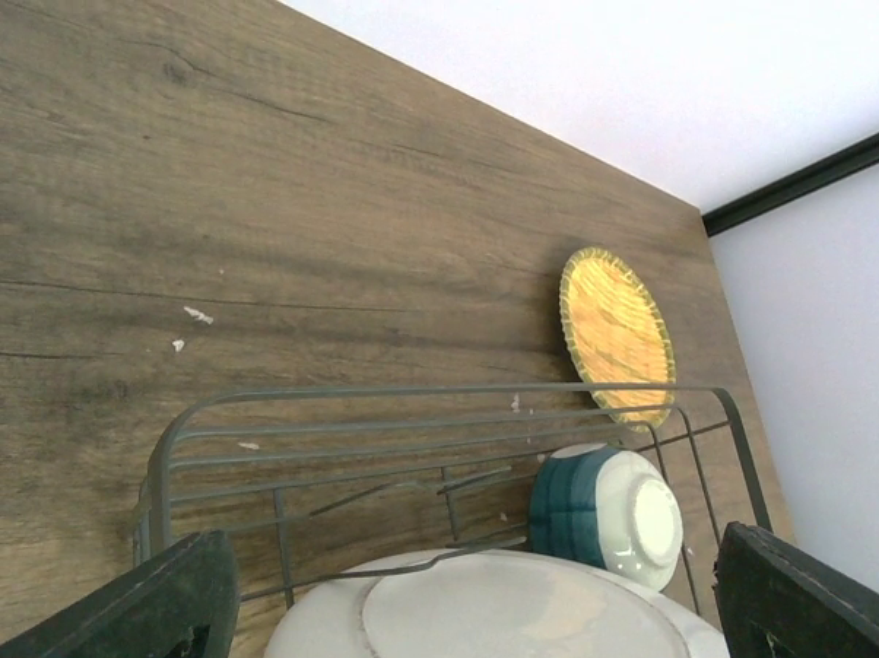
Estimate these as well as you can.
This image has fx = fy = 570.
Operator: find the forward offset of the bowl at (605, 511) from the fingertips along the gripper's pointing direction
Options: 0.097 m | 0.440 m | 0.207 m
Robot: 0.207 m
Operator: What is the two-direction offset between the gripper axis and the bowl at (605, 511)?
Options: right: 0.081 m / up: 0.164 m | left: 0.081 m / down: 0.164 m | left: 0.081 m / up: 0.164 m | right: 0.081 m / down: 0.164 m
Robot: right: 0.081 m / down: 0.164 m
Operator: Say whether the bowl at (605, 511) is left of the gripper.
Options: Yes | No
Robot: No
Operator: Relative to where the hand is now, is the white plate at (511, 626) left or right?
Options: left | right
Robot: right
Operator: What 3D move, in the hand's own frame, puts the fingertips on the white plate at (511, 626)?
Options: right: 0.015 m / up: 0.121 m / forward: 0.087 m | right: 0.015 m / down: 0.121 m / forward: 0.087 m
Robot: right: 0.015 m / down: 0.121 m / forward: 0.087 m
